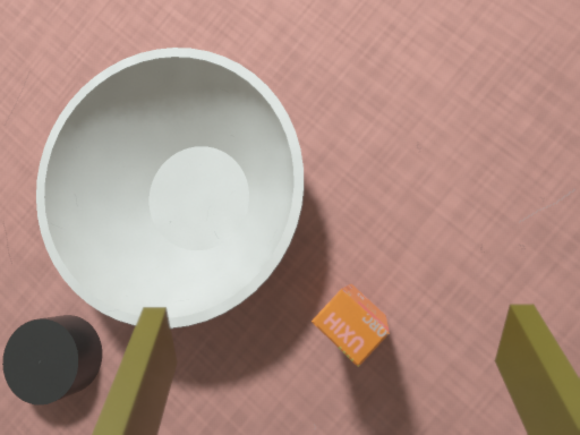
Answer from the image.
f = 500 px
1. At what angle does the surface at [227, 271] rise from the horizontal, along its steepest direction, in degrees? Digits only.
51
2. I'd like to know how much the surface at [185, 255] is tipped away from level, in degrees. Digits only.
44
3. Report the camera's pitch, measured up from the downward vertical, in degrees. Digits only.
12
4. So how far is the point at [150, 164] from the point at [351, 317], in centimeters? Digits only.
14.3
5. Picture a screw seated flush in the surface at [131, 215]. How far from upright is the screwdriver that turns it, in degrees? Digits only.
47
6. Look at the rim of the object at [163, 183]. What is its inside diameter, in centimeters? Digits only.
11.5
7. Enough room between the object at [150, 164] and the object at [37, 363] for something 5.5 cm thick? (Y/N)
N
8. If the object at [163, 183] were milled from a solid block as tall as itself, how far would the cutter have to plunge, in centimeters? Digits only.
4.2
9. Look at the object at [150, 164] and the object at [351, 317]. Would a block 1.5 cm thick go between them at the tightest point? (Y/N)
Y
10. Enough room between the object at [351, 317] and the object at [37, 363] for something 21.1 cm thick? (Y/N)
N
